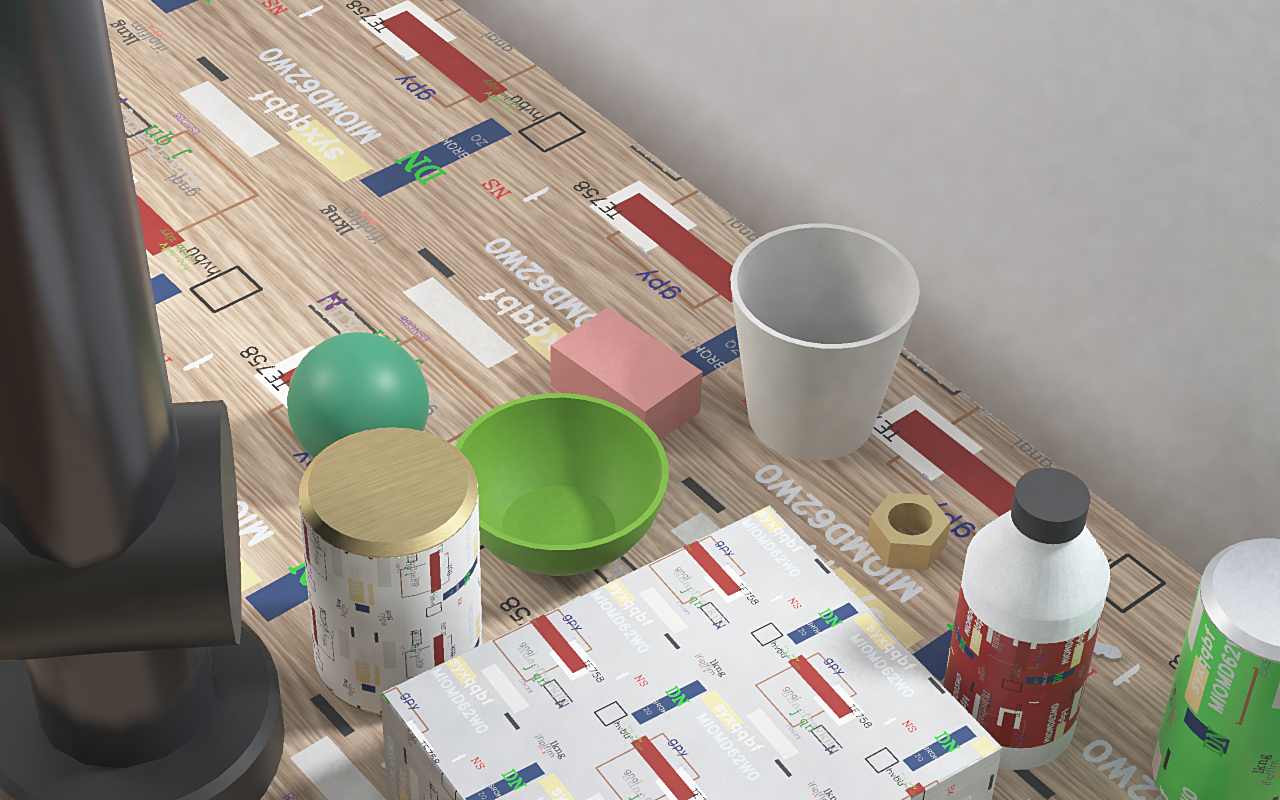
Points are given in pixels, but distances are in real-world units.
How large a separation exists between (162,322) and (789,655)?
406mm

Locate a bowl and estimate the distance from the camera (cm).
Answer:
[564,481], 117.4 cm

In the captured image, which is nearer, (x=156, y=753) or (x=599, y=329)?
(x=156, y=753)

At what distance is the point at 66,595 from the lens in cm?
92.4

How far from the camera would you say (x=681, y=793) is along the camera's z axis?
38.42 inches

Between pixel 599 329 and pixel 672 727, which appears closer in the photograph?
pixel 672 727

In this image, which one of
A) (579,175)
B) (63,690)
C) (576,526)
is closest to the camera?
(63,690)

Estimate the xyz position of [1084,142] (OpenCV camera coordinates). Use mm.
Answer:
(227, -131, 1266)

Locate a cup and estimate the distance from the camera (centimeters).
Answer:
[820, 307], 121.5 centimeters

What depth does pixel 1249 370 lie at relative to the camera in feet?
4.080

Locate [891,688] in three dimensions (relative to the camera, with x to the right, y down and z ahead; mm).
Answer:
(103, 118, 1017)

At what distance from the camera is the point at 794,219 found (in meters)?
1.501

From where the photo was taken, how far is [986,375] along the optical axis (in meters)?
1.418

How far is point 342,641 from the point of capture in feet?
3.437

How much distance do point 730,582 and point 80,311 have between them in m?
0.345

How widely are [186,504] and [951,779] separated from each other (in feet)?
1.050

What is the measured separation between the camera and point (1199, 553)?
1338mm

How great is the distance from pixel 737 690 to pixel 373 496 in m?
0.169

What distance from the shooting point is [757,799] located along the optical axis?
97.5 centimetres
